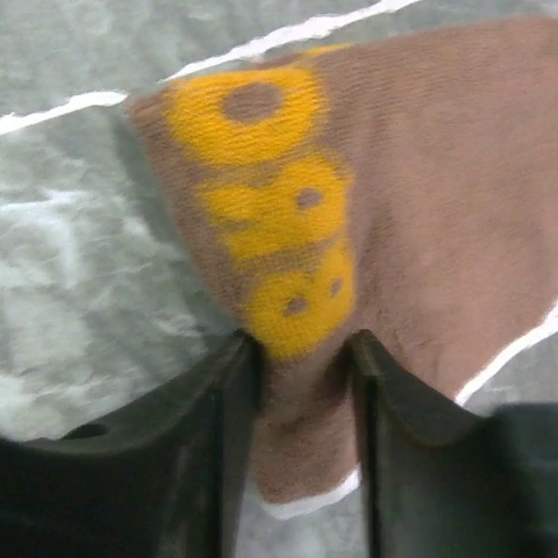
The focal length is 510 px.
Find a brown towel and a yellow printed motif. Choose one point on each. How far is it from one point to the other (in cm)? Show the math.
Brown towel: at (414, 179), depth ≈ 15.6 cm
Yellow printed motif: at (274, 192), depth ≈ 11.9 cm
Difference across the image ≈ 4.1 cm
Depth difference = 15.6 − 11.9 = 3.7 cm
Total distance = √(difference across the image² + depth difference²) = √(4.1² + 3.7²) = 5.5 cm
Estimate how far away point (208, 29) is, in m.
0.133
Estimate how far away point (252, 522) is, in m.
0.164
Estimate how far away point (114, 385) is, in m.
0.132
